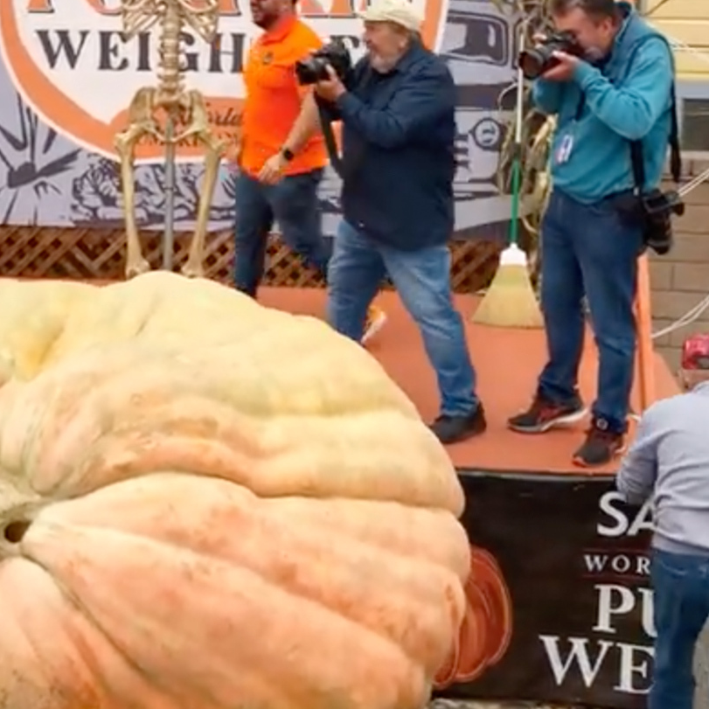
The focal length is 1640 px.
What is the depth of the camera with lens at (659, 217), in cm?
568.0
